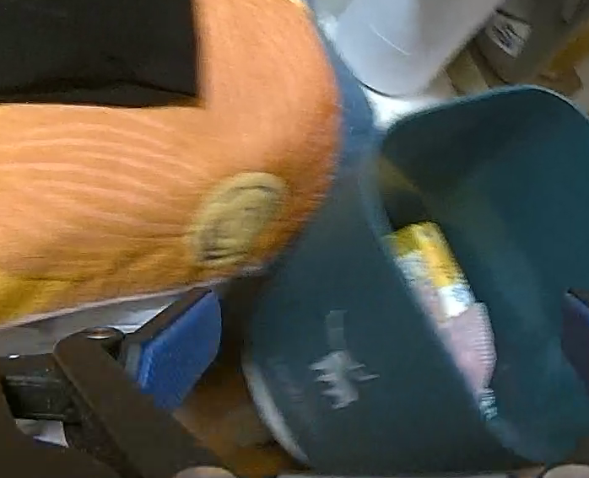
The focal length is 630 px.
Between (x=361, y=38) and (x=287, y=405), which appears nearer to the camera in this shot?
(x=287, y=405)

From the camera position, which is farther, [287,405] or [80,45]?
[287,405]

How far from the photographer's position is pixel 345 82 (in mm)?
455

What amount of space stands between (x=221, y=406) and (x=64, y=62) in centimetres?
47.4

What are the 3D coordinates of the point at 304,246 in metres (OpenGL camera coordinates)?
(0.006, -0.005, -0.417)

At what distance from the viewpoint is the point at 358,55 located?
0.924m

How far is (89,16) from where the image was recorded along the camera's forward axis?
0.334m

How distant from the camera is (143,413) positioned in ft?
0.266

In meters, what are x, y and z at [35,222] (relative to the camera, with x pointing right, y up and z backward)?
(-0.144, 0.005, -0.328)

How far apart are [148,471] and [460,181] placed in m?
0.478

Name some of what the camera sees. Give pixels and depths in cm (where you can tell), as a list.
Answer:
- pink plastic bag (474, 344)
- yellow carton (432, 260): 54.4 cm
- teal trash bin (533, 192): 48.6 cm
- orange quilt (18, 175): 32.6 cm

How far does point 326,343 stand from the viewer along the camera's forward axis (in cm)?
40.5

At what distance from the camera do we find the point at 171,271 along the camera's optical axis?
0.394 m

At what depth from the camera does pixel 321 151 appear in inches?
16.75

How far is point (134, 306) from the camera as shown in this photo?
0.412 meters

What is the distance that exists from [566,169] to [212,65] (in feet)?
0.910

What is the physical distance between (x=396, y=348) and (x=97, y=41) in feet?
0.783
